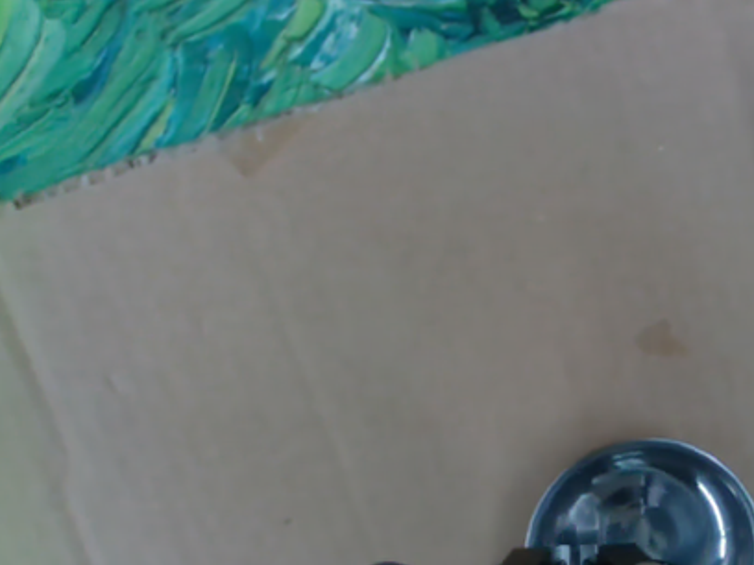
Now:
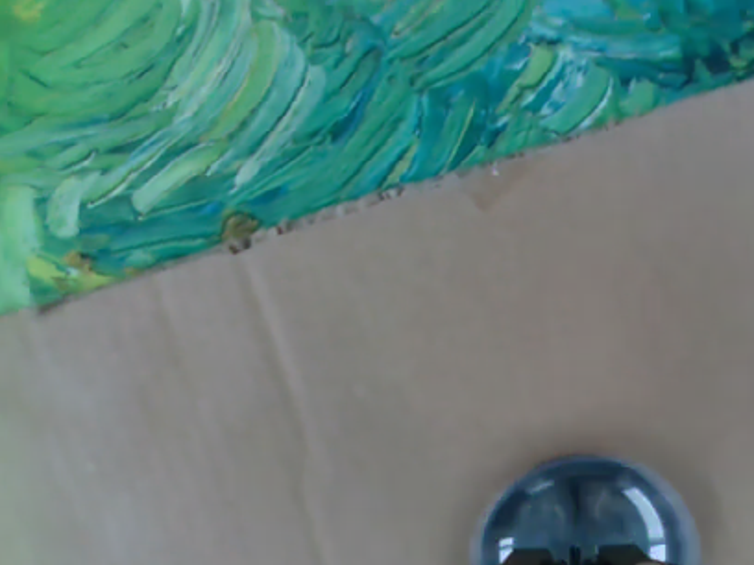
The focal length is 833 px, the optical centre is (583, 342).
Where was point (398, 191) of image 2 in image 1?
[150, 157]
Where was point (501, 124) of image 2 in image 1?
[267, 80]
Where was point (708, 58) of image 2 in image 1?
[496, 6]
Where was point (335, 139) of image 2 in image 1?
[78, 101]
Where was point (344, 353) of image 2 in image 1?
[98, 341]
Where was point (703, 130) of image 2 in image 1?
[492, 85]
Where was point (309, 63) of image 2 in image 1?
[45, 17]
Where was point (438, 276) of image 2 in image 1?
[201, 251]
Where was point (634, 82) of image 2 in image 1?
[415, 32]
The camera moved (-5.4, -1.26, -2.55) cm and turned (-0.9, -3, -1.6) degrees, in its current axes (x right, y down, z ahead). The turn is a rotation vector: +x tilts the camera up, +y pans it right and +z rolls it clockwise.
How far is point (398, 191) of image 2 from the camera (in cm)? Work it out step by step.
Match in image 1: (150, 157)
Lens distortion: small
Corrected for the turn = (150, 157) rotated by (0.9, 3, 1.6) degrees = (208, 137)
Shift in x = 208 - 398 = -190 px
Pixels from centre = 208 - 583 = -375 px
Depth = (focal length · move right - pixels from centre · move ahead) / shift = (833 · (-5.4) - (-375) · (-2.55)) / (-190) = (-4498.2 - 956.25) / (-190) = -5454.45 / (-190) = 28.7 cm
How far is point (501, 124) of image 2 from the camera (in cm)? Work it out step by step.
Match in image 1: (267, 80)
Lens distortion: small
Corrected for the turn = (267, 80) rotated by (0.9, 3, 1.6) degrees = (322, 62)
Shift in x = 322 - 501 = -179 px
Pixels from centre = 322 - 583 = -261 px
Depth = (focal length · move right - pixels from centre · move ahead) / shift = (833 · (-5.4) - (-261) · (-2.55)) / (-179) = (-4498.2 - 665.55) / (-179) = -5163.75 / (-179) = 28.8 cm
